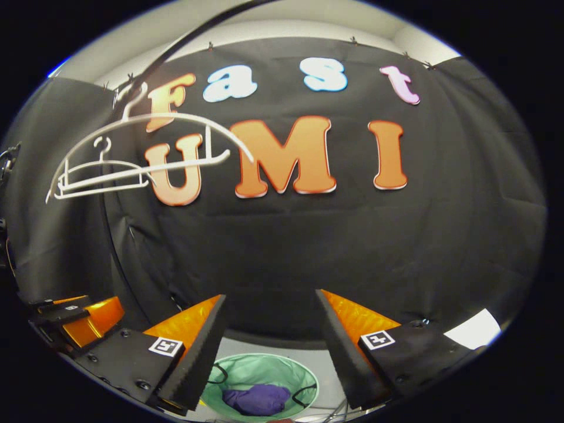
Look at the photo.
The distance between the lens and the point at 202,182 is 70 centimetres.
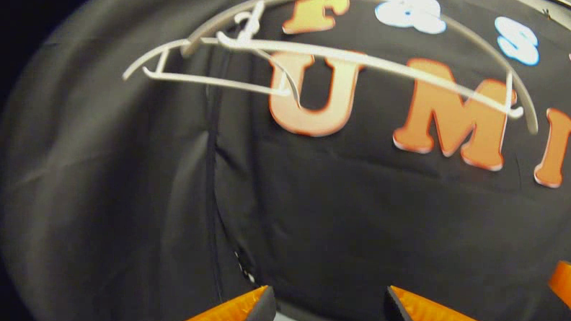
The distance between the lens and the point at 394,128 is 51 centimetres.
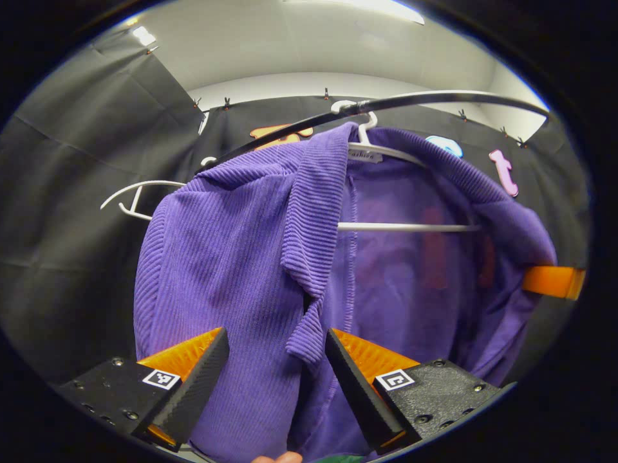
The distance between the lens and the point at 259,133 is 73 centimetres.
